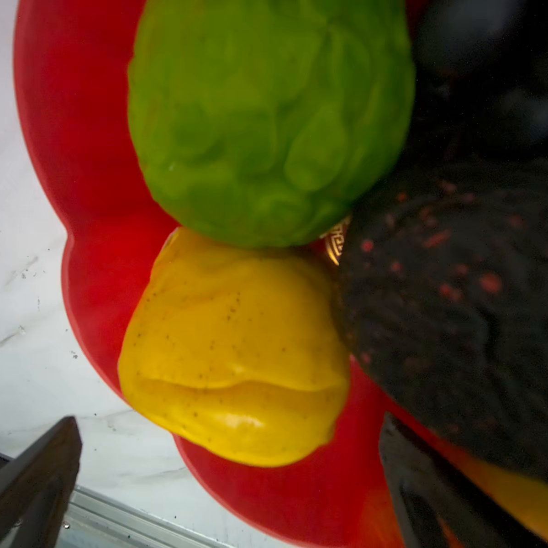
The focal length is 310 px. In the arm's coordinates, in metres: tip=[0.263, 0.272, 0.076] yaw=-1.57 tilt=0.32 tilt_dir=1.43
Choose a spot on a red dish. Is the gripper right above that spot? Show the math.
Red dish: at (318, 501)
Going straight down, the gripper lands at: (273, 316)
Error right in the image ≈ 0.032 m
Error up in the image ≈ -0.055 m
Image right, in the arm's axes = (cos(yaw), sin(yaw)) = (cos(-1.57), sin(-1.57)) = (0.001, -1.000)
Image up, in the arm's axes = (-sin(yaw), cos(yaw)) = (1.000, 0.001)
Move = error right × image right + error up × image up = 0.032 × (0.001, -1.000) + (-0.055) × (1.000, 0.001) = (-0.055, -0.032) m
Goal = tip + move = (0.263, 0.272) + (-0.055, -0.032) = (0.208, 0.240) m
Distance to move = √((-0.055)² + (-0.032)²) = 0.064 m
Lined up (within 0.02 m)? 0.064 ≥ 0.02, so no
